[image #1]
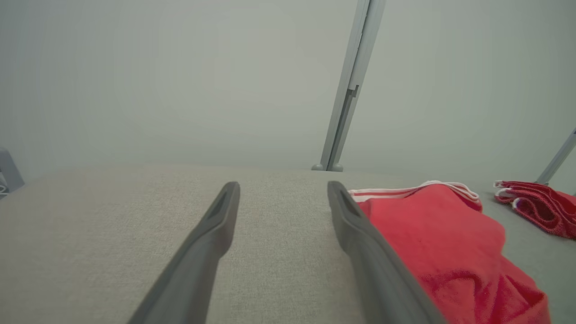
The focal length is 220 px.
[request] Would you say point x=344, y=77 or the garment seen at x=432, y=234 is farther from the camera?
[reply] Point x=344, y=77 is deeper.
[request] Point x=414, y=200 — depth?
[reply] Estimated at 218 millimeters.
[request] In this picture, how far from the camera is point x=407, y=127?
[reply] 747 millimeters from the camera.
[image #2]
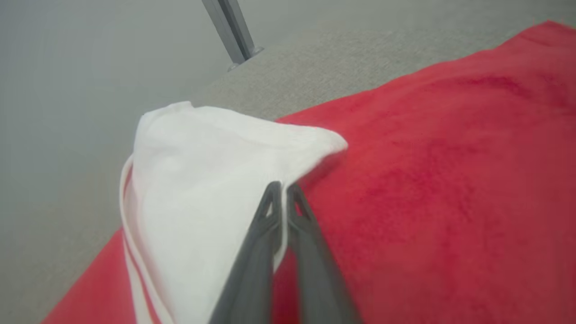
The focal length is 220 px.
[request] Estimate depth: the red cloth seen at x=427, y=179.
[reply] Looks like 97 millimeters.
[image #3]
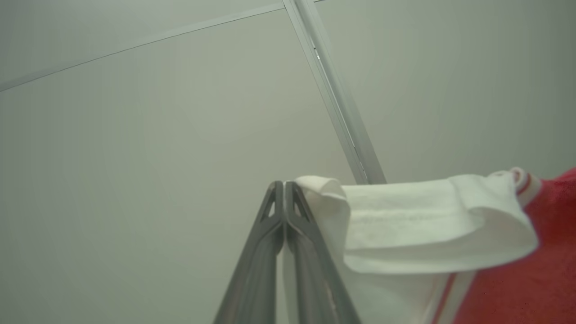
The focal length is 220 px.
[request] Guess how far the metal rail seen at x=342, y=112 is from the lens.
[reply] Its depth is about 554 millimeters.
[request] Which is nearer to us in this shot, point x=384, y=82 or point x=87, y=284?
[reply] Point x=87, y=284 is in front.
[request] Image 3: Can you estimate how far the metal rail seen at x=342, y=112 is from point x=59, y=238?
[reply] Around 656 millimeters.
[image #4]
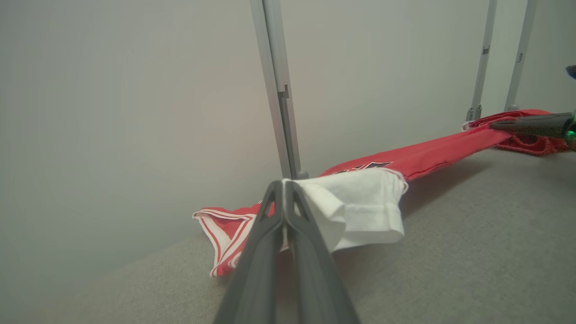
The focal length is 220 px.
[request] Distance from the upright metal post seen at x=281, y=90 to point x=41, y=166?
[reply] It comes to 522 millimeters.
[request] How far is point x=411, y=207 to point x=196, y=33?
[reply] Best guess: 499 millimeters.
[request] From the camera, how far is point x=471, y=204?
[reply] The depth is 253 millimeters.
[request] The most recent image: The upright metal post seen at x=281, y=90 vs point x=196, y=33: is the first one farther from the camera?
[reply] Yes.
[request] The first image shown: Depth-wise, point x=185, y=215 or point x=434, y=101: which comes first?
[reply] Point x=185, y=215 is closer.
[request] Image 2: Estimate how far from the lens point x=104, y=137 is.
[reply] 481 millimeters or so.
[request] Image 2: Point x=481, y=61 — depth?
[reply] 129 millimeters.
